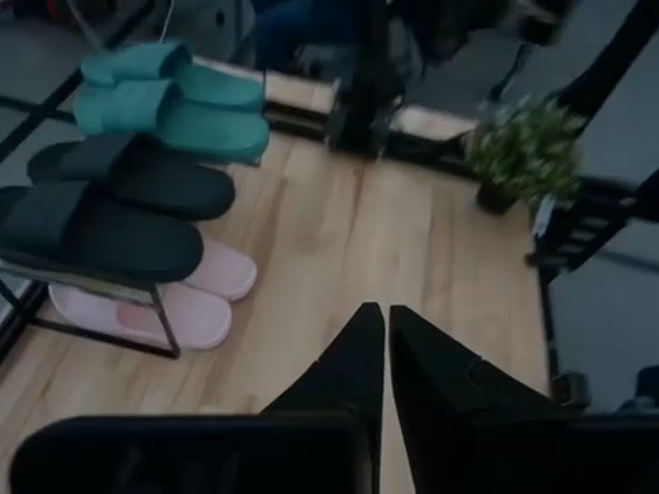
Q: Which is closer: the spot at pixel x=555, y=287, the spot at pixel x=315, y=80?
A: the spot at pixel x=555, y=287
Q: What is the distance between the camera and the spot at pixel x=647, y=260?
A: 2013 mm
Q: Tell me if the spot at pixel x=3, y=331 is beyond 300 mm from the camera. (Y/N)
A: Y
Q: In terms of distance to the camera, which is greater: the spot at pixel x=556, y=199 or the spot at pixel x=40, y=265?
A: the spot at pixel x=556, y=199
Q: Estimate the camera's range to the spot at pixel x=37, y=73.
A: 2128 mm
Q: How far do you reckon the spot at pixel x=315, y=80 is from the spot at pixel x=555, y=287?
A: 661 mm
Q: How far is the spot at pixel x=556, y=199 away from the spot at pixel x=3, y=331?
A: 818 mm
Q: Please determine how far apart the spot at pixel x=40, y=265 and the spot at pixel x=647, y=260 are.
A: 2366 mm
